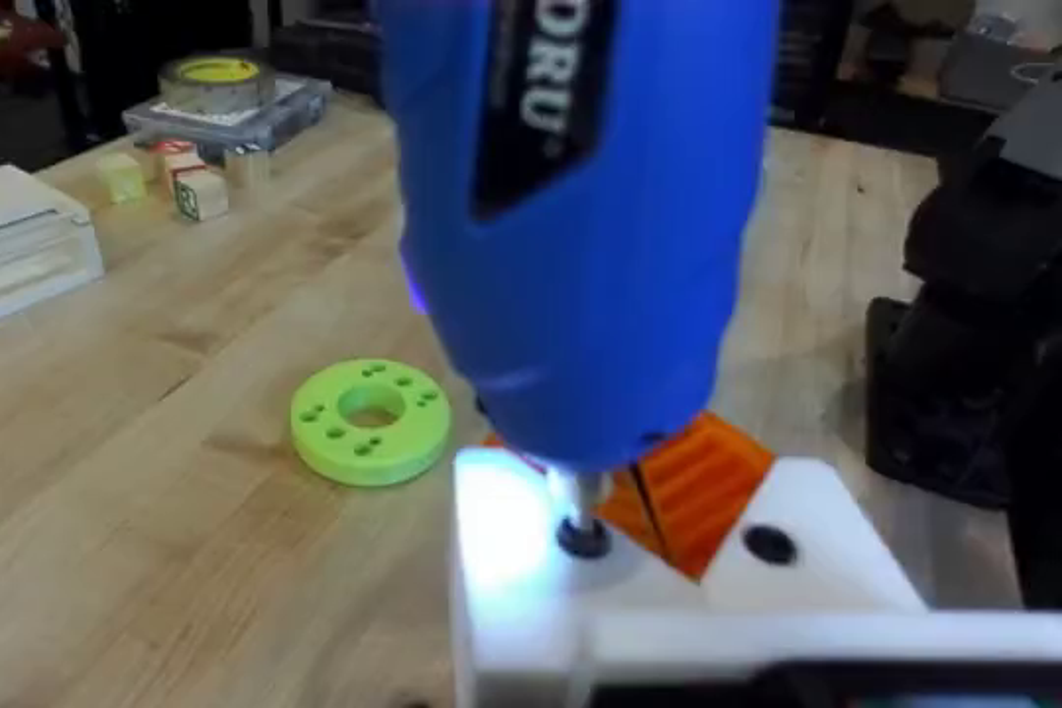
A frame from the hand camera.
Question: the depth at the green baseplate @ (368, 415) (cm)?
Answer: 41.1 cm

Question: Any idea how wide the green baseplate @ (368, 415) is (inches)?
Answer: 3.3 in

